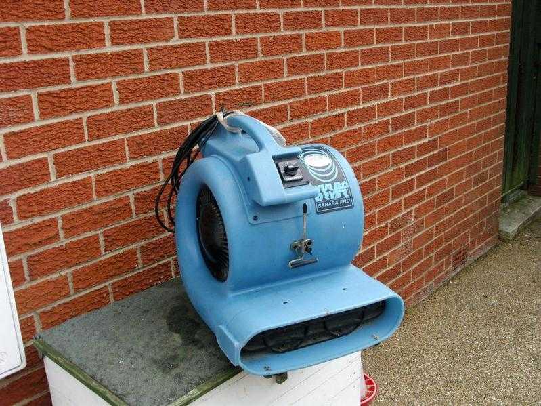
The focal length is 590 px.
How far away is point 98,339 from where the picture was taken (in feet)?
5.98

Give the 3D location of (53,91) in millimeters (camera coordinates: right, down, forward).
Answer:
(-687, -353, 1876)

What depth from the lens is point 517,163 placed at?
5.49 m

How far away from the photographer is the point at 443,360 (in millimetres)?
3215

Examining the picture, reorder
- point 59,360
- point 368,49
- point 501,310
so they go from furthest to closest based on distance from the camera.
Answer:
point 501,310
point 368,49
point 59,360

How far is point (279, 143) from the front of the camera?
181 cm

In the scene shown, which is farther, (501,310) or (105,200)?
(501,310)

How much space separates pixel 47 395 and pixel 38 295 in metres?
0.35

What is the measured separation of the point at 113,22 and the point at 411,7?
1951 millimetres

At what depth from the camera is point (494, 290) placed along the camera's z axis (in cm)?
404

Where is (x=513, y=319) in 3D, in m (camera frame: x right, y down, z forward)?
(1.49, 0.72, 3.65)

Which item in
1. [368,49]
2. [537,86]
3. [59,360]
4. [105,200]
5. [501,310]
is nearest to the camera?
[59,360]

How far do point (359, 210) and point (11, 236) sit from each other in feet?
3.55

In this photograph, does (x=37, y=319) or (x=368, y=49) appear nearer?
(x=37, y=319)

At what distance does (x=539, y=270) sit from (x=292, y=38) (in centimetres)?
277

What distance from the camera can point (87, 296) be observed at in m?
2.10

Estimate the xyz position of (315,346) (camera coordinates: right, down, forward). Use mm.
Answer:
(129, 408, 1688)

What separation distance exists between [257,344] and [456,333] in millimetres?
2216

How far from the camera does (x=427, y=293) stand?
399 centimetres

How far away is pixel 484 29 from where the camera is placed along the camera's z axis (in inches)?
161

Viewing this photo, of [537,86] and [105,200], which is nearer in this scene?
[105,200]

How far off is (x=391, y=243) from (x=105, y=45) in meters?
2.14

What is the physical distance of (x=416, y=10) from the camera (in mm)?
3387
